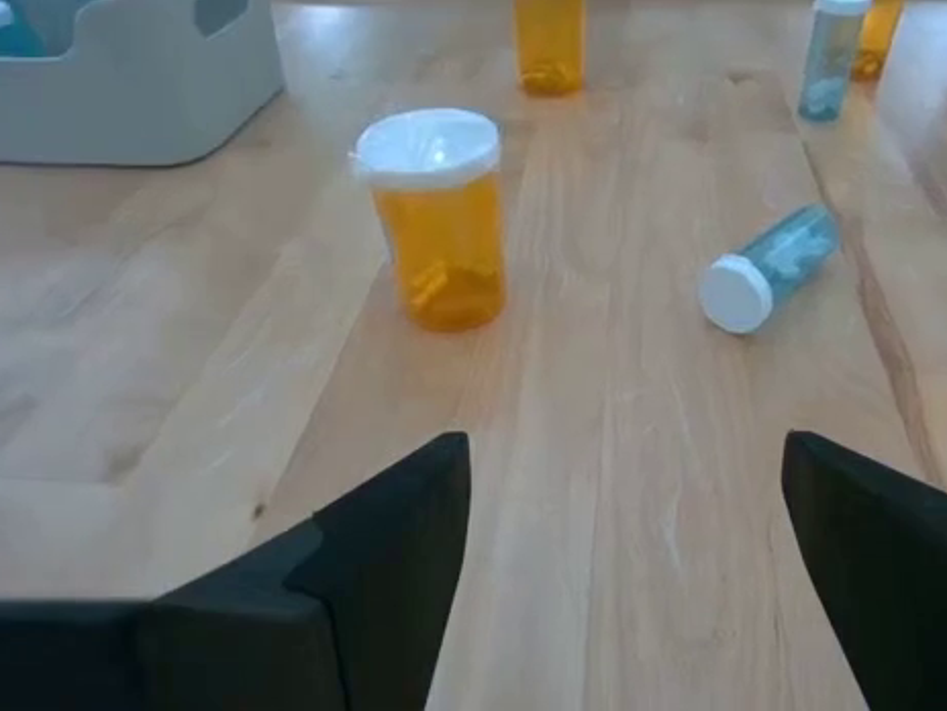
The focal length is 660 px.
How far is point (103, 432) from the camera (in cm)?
20.9
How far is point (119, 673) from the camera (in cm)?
3.6
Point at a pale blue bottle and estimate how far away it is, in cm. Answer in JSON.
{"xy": [758, 274], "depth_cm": 22.0}
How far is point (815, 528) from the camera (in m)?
0.095
